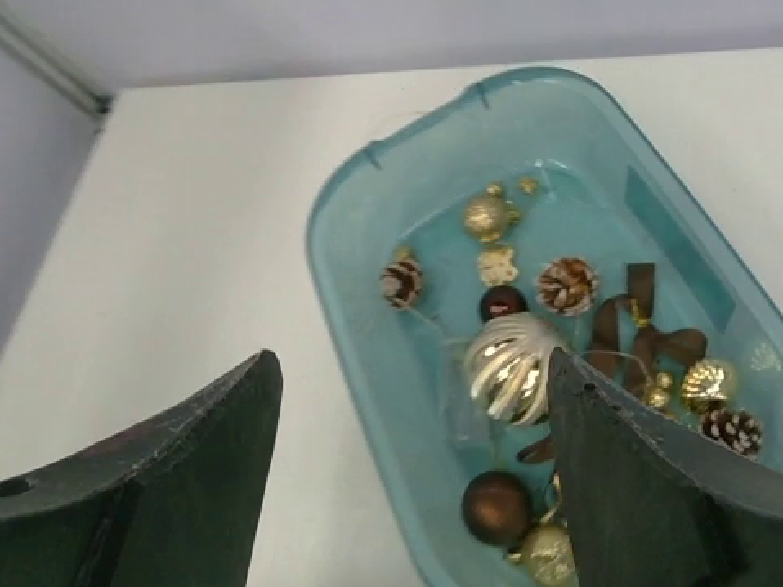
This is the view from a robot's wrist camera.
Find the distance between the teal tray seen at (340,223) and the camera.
Estimated at 50.5 centimetres.
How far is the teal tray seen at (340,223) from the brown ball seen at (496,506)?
Straight line: 24.0 centimetres.
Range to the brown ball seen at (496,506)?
Close to 40.5 centimetres.
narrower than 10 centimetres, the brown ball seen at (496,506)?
yes
